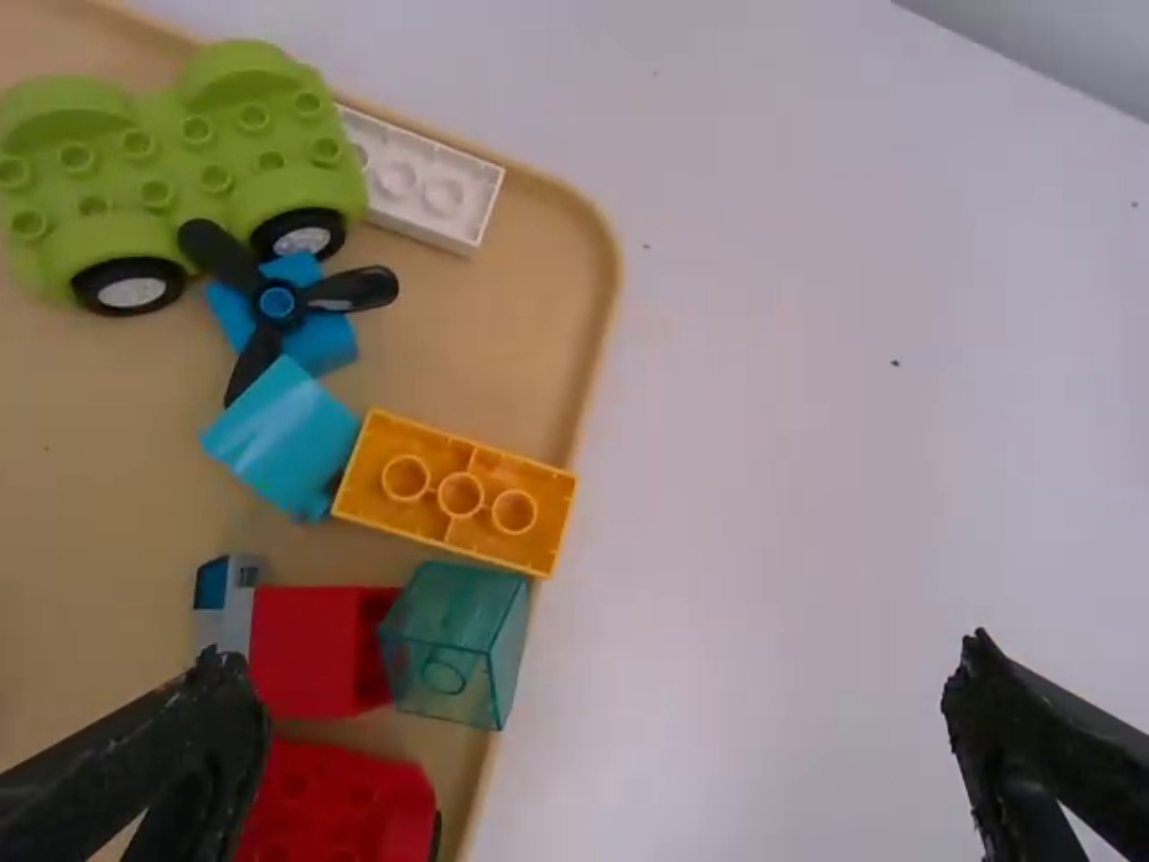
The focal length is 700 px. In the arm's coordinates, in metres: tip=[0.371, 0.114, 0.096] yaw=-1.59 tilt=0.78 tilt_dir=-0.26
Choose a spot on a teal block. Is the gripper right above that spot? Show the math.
Teal block: pixel (453, 636)
Where the gripper would land: (507, 673)
Offset right in the picture: about -0.015 m
Offset up in the picture: about 0.010 m
Picture right, in the arm's axes = (cos(yaw), sin(yaw)) = (cos(-1.59), sin(-1.59)) = (-0.019, -1.000)
Picture up, in the arm's axes = (-sin(yaw), cos(yaw)) = (1.000, -0.019)
Move = offset right * picture right + offset up * picture up = -0.015 * (-0.019, -1.000) + 0.010 * (1.000, -0.019) = (0.010, 0.015) m
Goal = tip + move = (0.371, 0.114) + (0.010, 0.015) = (0.381, 0.129) m
Distance to move = sqrt(0.010^2 + 0.015^2) = 0.018 m
Lined up (within 0.02 m)? 0.018 < 0.02, so yes
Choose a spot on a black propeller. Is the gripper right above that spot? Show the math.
Black propeller: pixel (280, 306)
Where the gripper would land: (507, 673)
Offset right in the picture: about -0.067 m
Offset up in the picture: about 0.098 m
Picture right, in the arm's axes = (cos(yaw), sin(yaw)) = (cos(-1.59), sin(-1.59)) = (-0.019, -1.000)
Picture up, in the arm's axes = (-sin(yaw), cos(yaw)) = (1.000, -0.019)
Move = offset right * picture right + offset up * picture up = -0.067 * (-0.019, -1.000) + 0.098 * (1.000, -0.019) = (0.099, 0.065) m
Goal = tip + move = (0.371, 0.114) + (0.099, 0.065) = (0.470, 0.179) m
Distance to move = sqrt(0.099^2 + 0.065^2) = 0.118 m
Lined up (within 0.02 m)? 0.118 >= 0.02, so no
